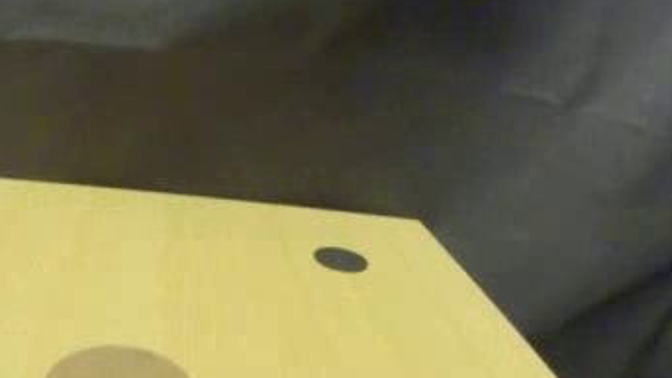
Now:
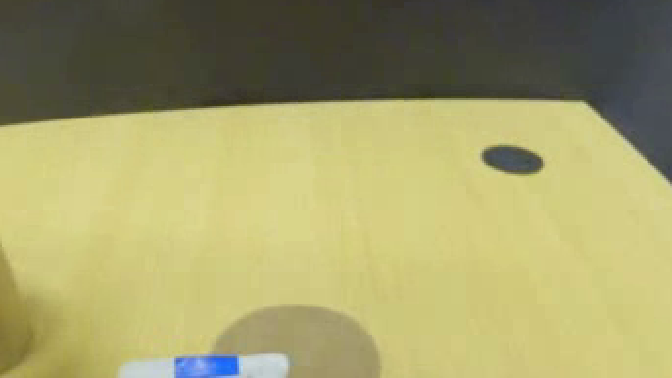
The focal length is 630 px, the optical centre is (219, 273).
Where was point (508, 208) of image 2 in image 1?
[330, 297]
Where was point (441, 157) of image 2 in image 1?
[277, 249]
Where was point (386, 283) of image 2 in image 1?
[208, 338]
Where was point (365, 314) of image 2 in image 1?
[188, 362]
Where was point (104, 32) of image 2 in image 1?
[1, 98]
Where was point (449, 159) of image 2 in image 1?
[283, 252]
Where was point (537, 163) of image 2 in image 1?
[363, 265]
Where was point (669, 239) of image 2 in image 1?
[474, 330]
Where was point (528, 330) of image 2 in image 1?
out of view
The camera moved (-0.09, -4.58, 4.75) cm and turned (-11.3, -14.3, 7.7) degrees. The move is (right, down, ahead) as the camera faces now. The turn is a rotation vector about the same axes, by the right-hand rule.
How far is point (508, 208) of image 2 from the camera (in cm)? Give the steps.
In image 1: (330, 297)
Lens distortion: too large to triangulate
Depth ≈ 41.4 cm
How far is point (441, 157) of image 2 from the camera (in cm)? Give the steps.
In image 1: (277, 249)
Lens distortion: too large to triangulate
Depth ≈ 48.2 cm
